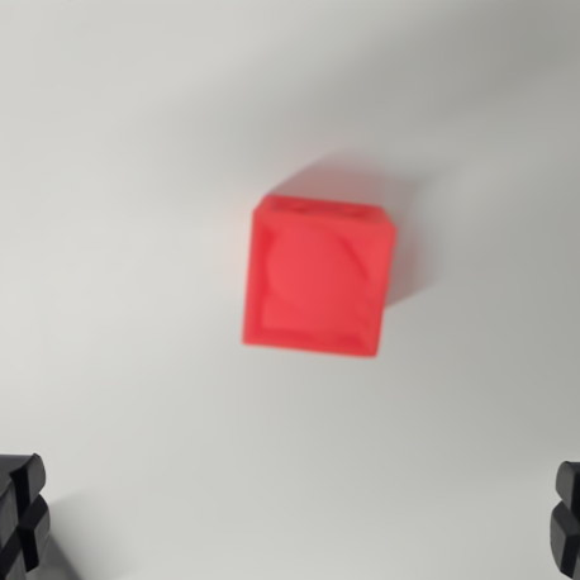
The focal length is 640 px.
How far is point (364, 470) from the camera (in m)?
0.323
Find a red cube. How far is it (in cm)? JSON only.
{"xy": [319, 252], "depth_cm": 24.3}
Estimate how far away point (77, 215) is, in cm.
28.6
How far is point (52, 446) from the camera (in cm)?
32.0
